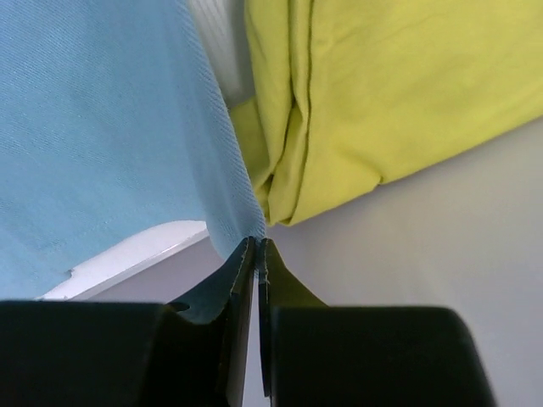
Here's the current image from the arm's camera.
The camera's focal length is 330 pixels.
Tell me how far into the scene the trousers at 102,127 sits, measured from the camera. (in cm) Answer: It's roughly 19.5 centimetres from the lens.
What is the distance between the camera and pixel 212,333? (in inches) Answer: Roughly 1.8 inches.
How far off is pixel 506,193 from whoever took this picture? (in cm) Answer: About 24.6 centimetres from the camera.
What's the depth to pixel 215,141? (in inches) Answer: Close to 6.4 inches.
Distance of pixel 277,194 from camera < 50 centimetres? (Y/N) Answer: Y
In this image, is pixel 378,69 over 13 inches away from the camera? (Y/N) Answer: N
